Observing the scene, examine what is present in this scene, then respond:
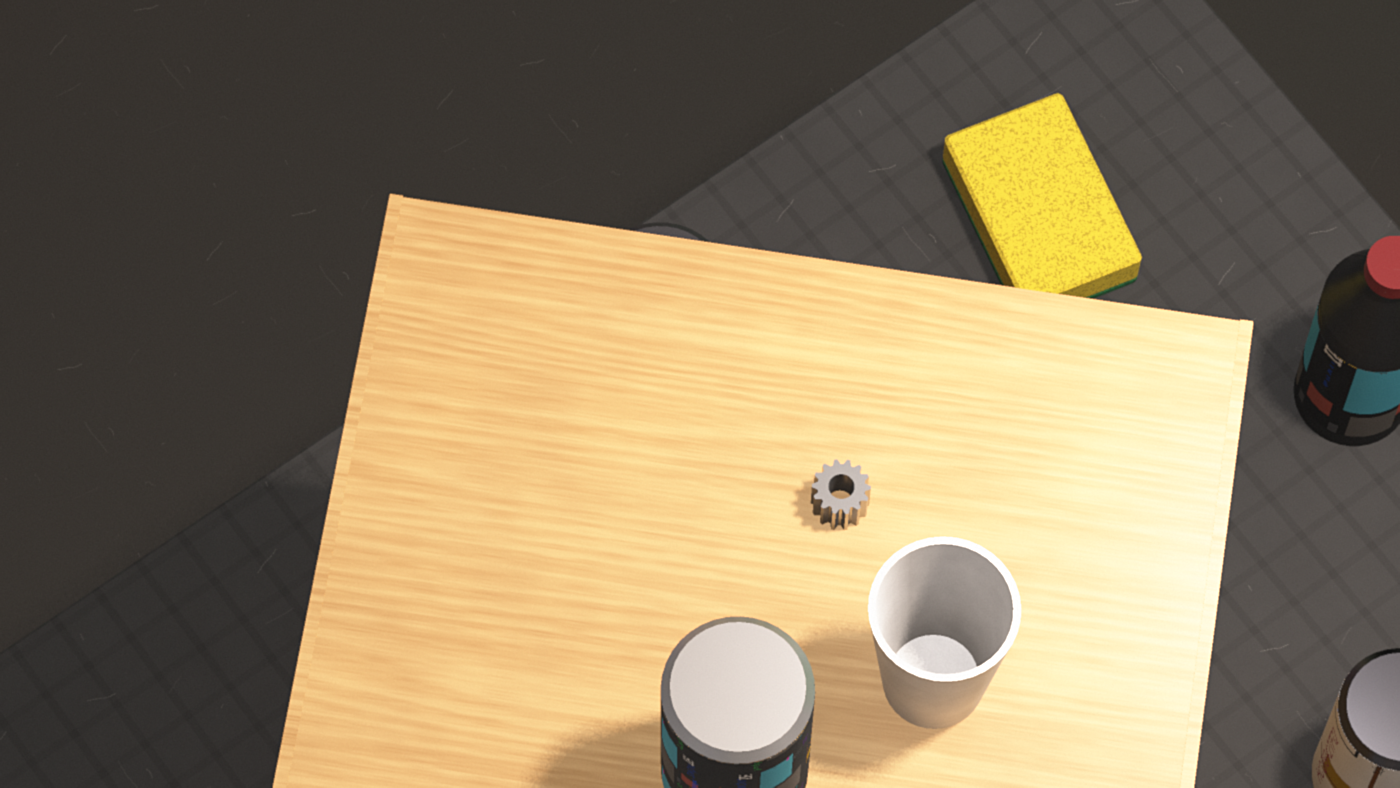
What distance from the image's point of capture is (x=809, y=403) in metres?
2.33

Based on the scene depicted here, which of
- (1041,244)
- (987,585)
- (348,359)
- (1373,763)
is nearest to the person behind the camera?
(987,585)

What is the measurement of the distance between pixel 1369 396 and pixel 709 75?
1.04 metres

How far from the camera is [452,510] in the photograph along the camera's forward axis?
230.5 cm

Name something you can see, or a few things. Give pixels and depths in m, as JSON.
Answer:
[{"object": "can", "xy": [736, 708], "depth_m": 2.143}, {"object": "cup", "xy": [941, 628], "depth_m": 2.273}]

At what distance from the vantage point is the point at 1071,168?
2786 mm

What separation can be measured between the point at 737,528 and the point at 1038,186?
539 mm

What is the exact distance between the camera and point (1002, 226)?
2773mm

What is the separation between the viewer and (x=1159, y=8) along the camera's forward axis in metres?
2.86

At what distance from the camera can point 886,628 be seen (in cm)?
223.6

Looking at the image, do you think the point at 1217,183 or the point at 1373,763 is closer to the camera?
the point at 1373,763

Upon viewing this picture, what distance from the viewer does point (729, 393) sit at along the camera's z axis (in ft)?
7.63

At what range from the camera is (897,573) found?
2.20m

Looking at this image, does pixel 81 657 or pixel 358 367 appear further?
pixel 81 657

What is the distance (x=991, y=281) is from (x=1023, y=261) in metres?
0.04

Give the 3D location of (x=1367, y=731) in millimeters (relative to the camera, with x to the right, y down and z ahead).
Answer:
(341, 172, 2574)

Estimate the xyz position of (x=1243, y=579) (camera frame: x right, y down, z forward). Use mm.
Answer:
(295, 101, 2733)

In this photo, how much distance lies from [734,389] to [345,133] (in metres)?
1.34
